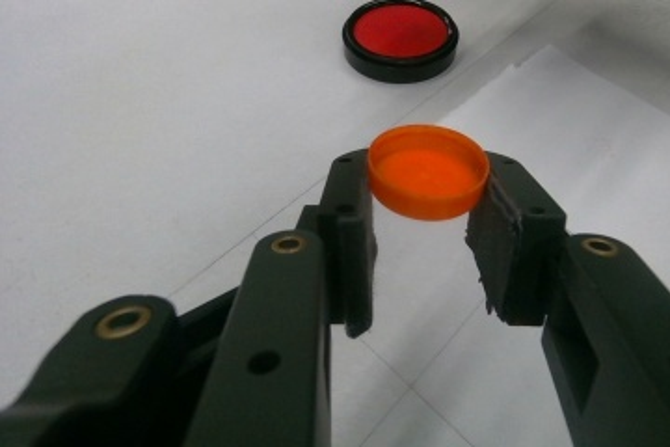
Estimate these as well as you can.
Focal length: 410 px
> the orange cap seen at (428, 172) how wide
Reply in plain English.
That'd be about 1.3 inches.
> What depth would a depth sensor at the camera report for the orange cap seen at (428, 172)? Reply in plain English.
The orange cap seen at (428, 172) sits about 4.4 inches away.
